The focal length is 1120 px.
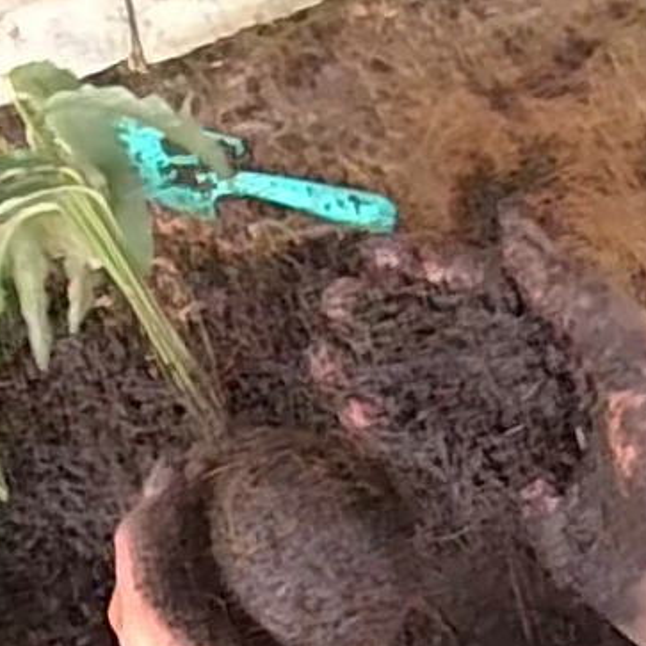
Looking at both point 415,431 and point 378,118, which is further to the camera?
point 378,118

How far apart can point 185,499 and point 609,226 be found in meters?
0.513

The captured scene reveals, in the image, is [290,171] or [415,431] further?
[290,171]

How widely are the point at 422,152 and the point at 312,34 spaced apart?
0.134 m

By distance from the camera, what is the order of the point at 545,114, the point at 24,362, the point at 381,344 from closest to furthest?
the point at 381,344
the point at 24,362
the point at 545,114

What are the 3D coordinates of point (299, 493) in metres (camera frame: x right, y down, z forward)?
(-0.008, 0.057, 0.372)

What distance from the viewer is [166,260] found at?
2.583ft

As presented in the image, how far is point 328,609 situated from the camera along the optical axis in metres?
0.361

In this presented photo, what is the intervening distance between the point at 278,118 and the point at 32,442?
1.003 ft

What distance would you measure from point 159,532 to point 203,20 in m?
0.560

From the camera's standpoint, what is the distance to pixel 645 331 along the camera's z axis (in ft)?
1.033

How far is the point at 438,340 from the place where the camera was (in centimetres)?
36.9

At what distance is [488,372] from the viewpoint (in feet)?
1.197

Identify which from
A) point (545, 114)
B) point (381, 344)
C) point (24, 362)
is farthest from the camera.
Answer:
point (545, 114)

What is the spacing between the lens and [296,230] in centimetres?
80.7

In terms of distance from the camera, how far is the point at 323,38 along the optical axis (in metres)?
0.871

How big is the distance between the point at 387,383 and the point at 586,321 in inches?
2.96

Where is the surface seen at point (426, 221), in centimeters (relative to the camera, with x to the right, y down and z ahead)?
(7.5, -7.4, 82.8)

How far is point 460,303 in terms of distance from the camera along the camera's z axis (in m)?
0.363

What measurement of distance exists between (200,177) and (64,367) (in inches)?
6.84

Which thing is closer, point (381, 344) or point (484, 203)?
point (381, 344)

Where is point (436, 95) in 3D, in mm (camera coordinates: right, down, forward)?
(84, -167, 834)

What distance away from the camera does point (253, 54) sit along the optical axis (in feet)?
2.824
